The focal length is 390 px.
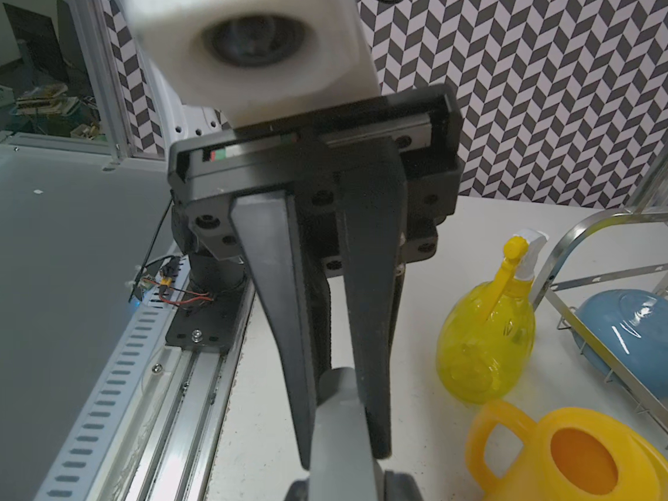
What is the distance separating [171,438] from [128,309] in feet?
0.556

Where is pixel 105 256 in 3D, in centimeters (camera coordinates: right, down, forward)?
(-30.7, 0.9, 50.6)

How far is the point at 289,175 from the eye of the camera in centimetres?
12.0

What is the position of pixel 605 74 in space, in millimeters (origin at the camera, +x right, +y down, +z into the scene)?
(416, -253, 644)

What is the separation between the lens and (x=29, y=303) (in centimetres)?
43.3

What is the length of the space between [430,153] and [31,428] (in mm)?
406

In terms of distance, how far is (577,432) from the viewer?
0.889 feet

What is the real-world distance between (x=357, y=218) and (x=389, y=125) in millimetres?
32

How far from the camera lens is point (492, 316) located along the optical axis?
0.357 meters

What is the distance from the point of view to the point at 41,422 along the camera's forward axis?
0.338 meters

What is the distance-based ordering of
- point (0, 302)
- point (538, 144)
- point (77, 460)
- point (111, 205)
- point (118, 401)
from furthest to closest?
1. point (538, 144)
2. point (111, 205)
3. point (0, 302)
4. point (118, 401)
5. point (77, 460)

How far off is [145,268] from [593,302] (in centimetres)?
52.3

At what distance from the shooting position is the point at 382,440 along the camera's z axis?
11.0 cm

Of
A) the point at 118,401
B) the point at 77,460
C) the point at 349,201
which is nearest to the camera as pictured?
the point at 349,201

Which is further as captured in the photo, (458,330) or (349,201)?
(458,330)

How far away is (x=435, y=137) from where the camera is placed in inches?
5.32

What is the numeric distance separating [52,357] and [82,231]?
21.0 centimetres

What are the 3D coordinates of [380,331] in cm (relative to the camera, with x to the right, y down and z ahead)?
(1.3, 2.2, 11.5)

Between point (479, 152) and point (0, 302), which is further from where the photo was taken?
point (479, 152)

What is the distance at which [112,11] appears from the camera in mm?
592

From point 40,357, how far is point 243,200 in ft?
1.312

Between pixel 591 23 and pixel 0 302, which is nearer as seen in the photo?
pixel 0 302

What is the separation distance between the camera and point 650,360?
1.250ft
